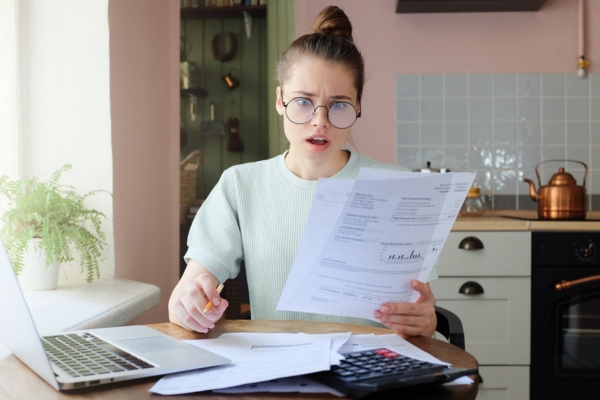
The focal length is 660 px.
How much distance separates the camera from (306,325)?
1201mm

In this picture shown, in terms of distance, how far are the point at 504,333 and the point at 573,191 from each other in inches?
25.6

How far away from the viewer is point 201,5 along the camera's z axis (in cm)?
465

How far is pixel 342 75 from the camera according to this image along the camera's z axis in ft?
4.55

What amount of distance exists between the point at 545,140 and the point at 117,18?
7.09 feet

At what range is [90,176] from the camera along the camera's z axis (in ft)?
6.19

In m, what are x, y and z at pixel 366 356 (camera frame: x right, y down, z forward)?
(0.09, 0.20, 0.86)

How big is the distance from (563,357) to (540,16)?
1619mm

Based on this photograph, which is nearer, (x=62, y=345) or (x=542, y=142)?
(x=62, y=345)

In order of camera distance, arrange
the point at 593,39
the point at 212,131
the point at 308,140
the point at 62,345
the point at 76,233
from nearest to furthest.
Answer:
the point at 62,345 → the point at 308,140 → the point at 76,233 → the point at 593,39 → the point at 212,131

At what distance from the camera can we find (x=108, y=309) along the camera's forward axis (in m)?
1.54

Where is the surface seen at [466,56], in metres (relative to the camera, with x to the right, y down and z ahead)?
(0.81, -0.70, 3.24)

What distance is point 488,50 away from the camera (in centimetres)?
323

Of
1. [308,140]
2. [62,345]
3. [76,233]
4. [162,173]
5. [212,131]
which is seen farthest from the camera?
[212,131]

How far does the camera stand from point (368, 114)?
10.7 feet

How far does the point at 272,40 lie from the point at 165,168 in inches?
55.1

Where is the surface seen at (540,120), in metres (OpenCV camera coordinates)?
(1.17, -0.39, 3.22)

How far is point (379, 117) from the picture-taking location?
3270 mm

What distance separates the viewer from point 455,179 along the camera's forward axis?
0.90 m

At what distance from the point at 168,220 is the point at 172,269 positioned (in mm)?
194

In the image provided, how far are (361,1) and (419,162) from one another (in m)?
0.84

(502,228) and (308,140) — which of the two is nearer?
(308,140)

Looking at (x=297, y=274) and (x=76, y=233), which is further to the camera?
(x=76, y=233)
